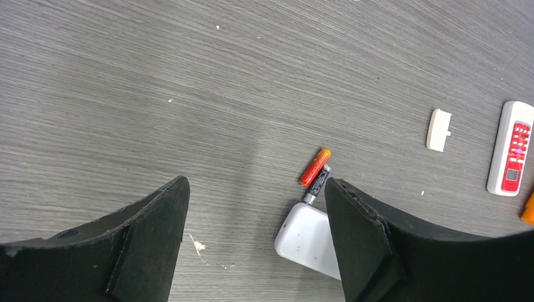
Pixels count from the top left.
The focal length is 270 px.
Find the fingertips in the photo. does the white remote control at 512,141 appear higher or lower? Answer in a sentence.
In the photo, the white remote control at 512,141 appears higher than the fingertips.
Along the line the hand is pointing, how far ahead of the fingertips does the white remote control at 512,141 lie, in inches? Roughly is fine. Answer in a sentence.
The axial distance from the jaws to the white remote control at 512,141 is 7 in.
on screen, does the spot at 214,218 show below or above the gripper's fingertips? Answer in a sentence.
In the picture, the spot at 214,218 is below the gripper's fingertips.
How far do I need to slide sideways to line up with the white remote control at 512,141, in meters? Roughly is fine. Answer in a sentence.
Laterally, the white remote control at 512,141 lies away from the gripper tips by 0.35 m right.
